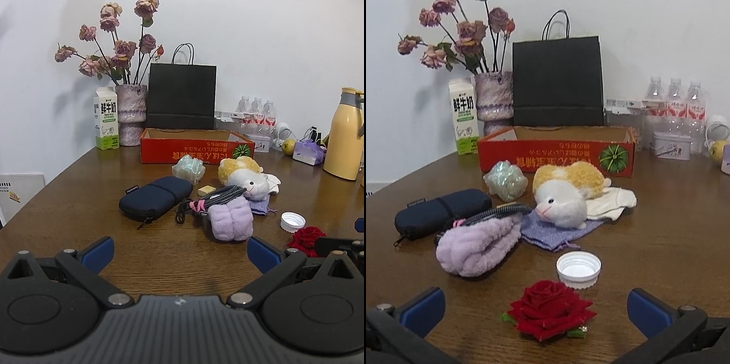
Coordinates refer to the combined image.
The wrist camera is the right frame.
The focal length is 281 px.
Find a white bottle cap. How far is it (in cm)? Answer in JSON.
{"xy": [579, 268], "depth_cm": 25.2}
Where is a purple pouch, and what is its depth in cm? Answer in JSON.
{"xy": [555, 229], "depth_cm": 33.9}
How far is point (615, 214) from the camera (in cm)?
34.7
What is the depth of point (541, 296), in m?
0.193
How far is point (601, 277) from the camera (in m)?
0.260
